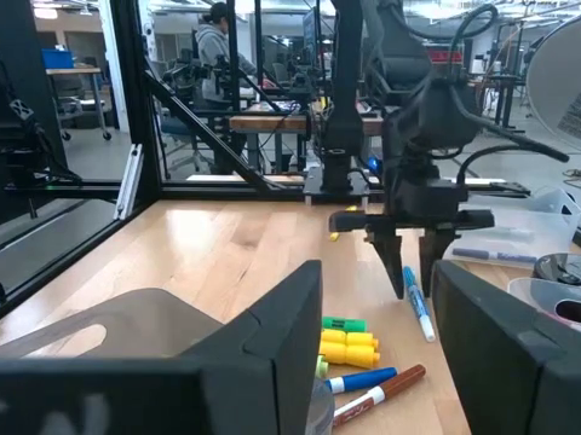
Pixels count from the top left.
Q1. Where is the blue marker at (416, 306) vertically relative to where my hand is pointing, in the wrist camera image? Answer in millimetres. No need to be exact. Number only. Count down as positive.
A1. 190

Q2. hmm, the blue marker at (416, 306)... left of my hand or right?
A2. right

Q3. how far forward must the claw go to be level with the blue marker at (416, 306)
Answer in millimetres. No need to be exact. Number only.
A3. 281

